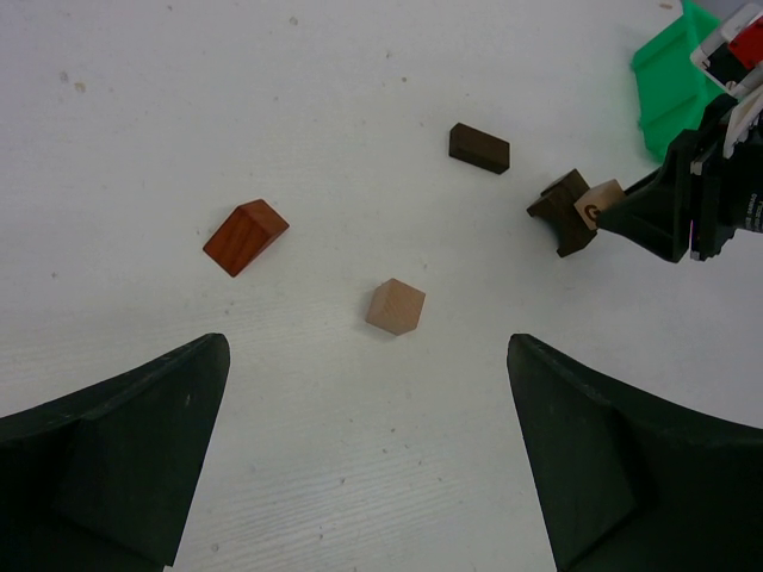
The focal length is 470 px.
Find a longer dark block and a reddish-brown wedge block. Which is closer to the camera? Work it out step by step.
Longer dark block: at (475, 148), depth ≈ 44.0 cm
Reddish-brown wedge block: at (253, 225), depth ≈ 31.8 cm
Depths: 31.8 < 44.0
Answer: reddish-brown wedge block
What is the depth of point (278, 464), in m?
0.308
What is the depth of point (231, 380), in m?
0.311
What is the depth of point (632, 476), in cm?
7.6
